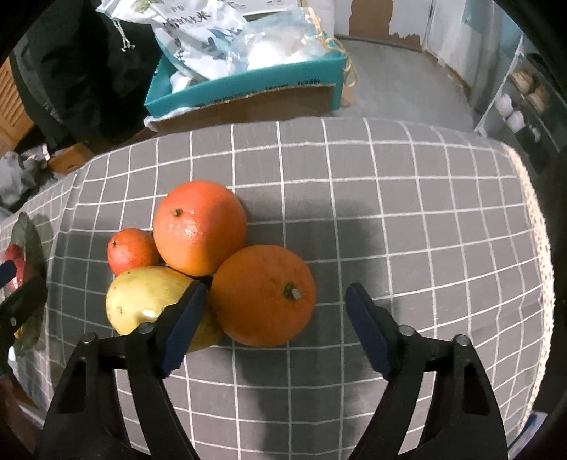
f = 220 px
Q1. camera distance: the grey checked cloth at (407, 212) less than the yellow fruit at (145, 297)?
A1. no

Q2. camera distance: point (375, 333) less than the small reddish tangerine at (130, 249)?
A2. yes

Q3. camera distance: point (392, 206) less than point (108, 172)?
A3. yes

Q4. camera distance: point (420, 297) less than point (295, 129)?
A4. yes

